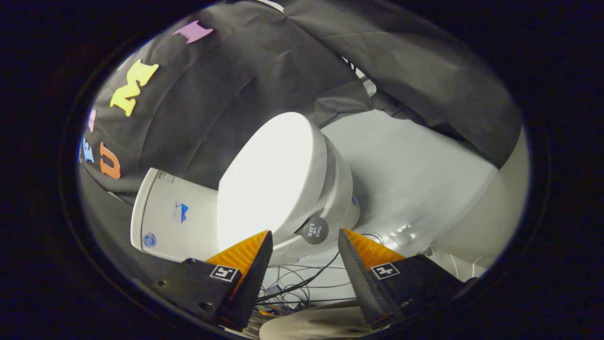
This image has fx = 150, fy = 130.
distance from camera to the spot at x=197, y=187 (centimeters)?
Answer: 49.8 cm
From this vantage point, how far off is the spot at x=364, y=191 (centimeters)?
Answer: 55.4 cm
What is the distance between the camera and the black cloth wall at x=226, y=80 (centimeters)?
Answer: 60.1 cm
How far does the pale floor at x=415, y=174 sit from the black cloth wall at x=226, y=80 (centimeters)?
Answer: 104.1 cm
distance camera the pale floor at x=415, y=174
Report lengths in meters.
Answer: 0.454 m
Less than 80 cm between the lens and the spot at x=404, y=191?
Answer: yes
